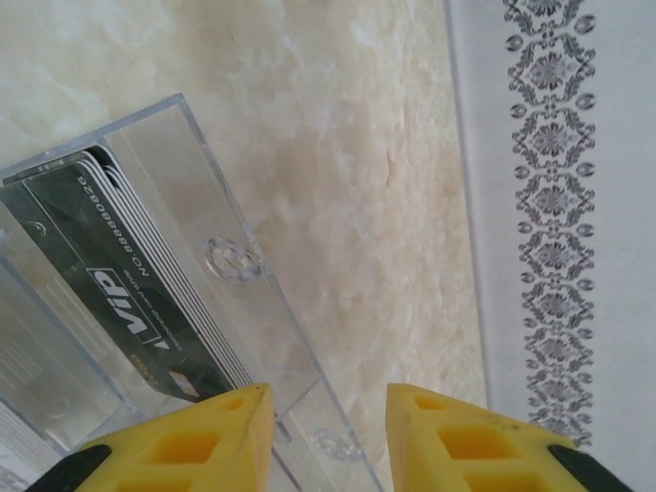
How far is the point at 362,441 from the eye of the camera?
12.86 inches

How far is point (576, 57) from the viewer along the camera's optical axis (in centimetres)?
32.9

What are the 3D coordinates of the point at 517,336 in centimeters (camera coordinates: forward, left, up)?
(47.9, -22.6, -10.3)

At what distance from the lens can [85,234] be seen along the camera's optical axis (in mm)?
97

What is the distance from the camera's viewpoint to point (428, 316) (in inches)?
15.03

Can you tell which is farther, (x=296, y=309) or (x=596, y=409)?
(x=596, y=409)

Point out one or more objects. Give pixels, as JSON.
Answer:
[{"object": "tray", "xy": [238, 258]}]

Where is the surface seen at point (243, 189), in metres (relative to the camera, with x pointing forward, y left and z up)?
(0.225, 0.047, 0.034)

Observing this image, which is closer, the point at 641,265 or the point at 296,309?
the point at 296,309

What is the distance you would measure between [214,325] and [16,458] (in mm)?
74

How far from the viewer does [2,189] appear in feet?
0.323

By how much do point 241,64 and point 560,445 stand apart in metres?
0.218

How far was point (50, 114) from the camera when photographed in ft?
0.520

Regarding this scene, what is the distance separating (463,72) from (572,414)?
1.347ft

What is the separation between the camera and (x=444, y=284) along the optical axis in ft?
1.302

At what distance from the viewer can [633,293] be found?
376 mm

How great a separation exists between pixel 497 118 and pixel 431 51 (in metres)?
0.100

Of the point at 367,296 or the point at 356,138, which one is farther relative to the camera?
the point at 367,296
